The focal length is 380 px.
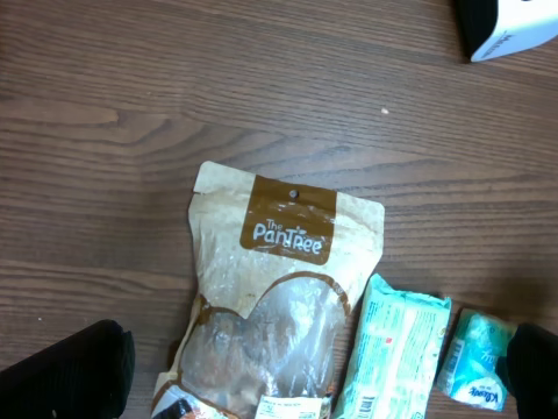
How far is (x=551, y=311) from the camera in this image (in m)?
0.34

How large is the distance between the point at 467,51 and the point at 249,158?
0.725 ft

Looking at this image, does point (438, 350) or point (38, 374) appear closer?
point (38, 374)

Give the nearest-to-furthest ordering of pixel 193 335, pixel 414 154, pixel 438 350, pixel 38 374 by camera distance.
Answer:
1. pixel 38 374
2. pixel 193 335
3. pixel 438 350
4. pixel 414 154

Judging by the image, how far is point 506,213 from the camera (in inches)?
13.12

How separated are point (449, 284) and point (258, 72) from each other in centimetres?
24.8

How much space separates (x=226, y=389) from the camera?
28.0 centimetres

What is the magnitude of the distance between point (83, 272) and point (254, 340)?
14.2cm

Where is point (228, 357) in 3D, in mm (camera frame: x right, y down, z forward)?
(-36, 108, 278)

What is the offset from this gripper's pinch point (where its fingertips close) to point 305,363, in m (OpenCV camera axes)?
(0.013, 0.083, 0.191)

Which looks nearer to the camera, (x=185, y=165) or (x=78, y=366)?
(x=78, y=366)

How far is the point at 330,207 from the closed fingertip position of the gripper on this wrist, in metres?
0.22

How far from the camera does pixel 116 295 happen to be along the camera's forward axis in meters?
0.30

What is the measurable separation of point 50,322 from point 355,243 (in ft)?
0.79

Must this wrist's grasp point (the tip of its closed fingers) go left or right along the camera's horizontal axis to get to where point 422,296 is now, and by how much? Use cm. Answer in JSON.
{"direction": "right", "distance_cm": 11.2}

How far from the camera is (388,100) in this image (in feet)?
1.06

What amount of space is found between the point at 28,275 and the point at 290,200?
20.5cm

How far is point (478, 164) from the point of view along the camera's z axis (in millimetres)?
330

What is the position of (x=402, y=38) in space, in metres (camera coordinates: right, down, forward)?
(0.109, -0.150, 0.323)

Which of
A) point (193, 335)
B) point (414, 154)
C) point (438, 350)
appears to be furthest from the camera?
point (414, 154)

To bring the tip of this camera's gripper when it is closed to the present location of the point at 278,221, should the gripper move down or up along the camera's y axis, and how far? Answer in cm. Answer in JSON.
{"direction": "up", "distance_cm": 2.5}

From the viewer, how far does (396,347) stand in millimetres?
300

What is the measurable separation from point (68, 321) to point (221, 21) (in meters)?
0.26

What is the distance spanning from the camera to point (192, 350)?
279 mm

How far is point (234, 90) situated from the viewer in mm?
310

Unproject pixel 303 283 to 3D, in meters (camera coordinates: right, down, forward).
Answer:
(0.020, 0.056, 0.288)

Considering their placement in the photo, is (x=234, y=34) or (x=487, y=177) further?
(x=487, y=177)
